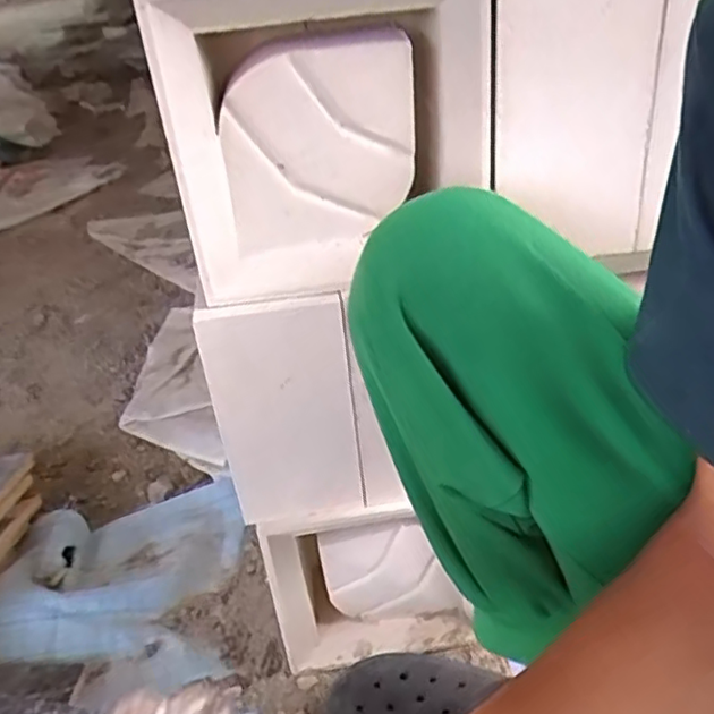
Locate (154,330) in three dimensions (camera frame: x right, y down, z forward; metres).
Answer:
(-0.359, -0.048, 1.302)

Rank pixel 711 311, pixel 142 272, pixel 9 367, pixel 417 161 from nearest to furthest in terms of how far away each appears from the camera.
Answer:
pixel 711 311 < pixel 417 161 < pixel 9 367 < pixel 142 272

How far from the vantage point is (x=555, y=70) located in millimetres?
434

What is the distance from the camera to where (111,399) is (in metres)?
1.135

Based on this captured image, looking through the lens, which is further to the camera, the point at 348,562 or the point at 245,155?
the point at 348,562

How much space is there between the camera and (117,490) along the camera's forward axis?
964 millimetres

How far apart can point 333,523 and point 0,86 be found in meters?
1.771

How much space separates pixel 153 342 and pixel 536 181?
916 mm

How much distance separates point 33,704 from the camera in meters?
0.685

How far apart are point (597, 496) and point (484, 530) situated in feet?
0.224

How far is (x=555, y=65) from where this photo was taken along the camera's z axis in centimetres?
43.3

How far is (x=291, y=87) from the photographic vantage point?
17.57 inches

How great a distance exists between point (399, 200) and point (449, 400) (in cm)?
18.0

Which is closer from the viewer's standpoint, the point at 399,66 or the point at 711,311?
the point at 711,311

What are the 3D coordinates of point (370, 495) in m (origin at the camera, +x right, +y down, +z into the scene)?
(0.011, 0.115, 0.600)

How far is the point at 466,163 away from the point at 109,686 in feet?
1.964

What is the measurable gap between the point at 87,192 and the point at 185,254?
1.759 ft

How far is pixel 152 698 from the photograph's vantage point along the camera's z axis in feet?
0.740

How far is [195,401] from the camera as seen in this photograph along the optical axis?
107.8cm

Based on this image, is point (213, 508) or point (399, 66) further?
point (213, 508)

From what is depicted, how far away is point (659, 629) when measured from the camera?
31.8cm

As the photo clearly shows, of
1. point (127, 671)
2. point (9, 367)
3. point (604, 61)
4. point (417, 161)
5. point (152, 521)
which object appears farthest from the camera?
point (9, 367)

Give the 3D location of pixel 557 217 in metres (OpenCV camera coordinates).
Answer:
(0.138, -0.097, 0.493)
